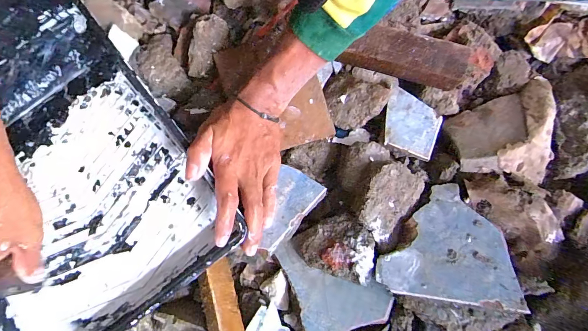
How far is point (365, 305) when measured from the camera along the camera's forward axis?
35.8cm

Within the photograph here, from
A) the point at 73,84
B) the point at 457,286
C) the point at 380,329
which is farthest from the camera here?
the point at 73,84

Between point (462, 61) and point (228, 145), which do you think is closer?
point (228, 145)

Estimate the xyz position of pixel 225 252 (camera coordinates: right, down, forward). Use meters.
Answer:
(-0.071, 0.089, 0.339)

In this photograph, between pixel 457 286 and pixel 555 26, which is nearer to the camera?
pixel 457 286

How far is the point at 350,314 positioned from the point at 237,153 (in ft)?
0.69

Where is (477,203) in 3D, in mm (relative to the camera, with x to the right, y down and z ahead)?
(200, 42, 359)

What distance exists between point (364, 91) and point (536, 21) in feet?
0.75

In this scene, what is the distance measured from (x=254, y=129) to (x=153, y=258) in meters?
0.18

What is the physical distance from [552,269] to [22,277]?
52.8cm

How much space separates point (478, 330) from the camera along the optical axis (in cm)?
32.6

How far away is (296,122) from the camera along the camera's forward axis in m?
0.41

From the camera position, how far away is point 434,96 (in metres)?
0.41

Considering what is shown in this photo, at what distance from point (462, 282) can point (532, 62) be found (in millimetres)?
299

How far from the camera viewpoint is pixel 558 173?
36.6 cm

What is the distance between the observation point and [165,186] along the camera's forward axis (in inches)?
14.59

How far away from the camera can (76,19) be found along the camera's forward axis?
410 mm

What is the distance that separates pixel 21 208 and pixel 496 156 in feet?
1.53

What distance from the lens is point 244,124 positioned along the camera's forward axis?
0.35 m

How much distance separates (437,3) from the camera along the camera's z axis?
435 mm

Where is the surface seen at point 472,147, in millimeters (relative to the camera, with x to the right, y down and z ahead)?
(199, -20, 367)

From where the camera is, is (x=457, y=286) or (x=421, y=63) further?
(x=421, y=63)

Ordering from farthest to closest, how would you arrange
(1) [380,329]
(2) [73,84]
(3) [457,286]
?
(2) [73,84]
(1) [380,329]
(3) [457,286]
